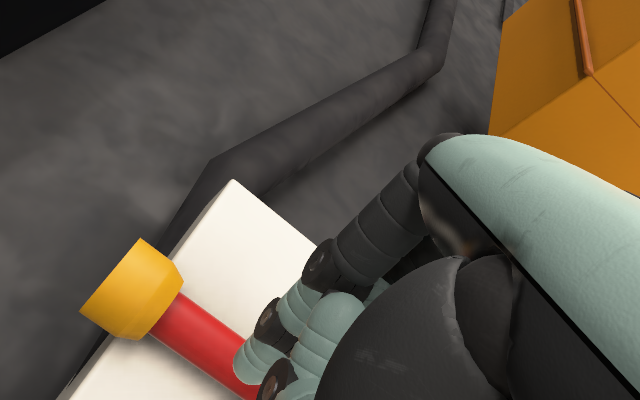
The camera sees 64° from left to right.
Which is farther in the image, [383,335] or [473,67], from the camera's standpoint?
[473,67]

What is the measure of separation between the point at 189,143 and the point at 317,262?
0.220m

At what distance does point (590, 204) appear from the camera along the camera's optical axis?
0.240 ft

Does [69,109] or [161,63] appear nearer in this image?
[69,109]

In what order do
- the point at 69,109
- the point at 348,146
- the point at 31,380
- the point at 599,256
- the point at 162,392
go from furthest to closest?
the point at 348,146, the point at 69,109, the point at 31,380, the point at 162,392, the point at 599,256

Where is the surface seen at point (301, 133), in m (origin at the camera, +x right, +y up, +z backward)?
(-0.012, 0.044, -0.341)

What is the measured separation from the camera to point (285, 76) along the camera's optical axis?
441mm

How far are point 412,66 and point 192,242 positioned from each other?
357mm

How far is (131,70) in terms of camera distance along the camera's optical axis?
1.119 ft

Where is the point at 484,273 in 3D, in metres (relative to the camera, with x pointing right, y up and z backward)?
(0.024, -0.011, -0.077)

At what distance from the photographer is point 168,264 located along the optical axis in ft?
0.600

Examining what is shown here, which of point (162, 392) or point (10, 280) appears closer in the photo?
point (162, 392)

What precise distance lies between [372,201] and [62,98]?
9.34 inches

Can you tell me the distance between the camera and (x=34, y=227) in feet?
0.834

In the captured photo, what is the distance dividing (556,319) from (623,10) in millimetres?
385

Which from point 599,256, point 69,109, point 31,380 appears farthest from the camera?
point 69,109

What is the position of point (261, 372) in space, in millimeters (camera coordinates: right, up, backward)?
(-18, -53, -157)

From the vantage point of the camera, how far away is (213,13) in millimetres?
424

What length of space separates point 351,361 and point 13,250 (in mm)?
219

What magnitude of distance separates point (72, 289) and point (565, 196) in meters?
0.238

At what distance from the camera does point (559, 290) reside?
0.063m

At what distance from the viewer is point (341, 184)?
16.37 inches

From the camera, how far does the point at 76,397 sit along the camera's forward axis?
16.2 centimetres
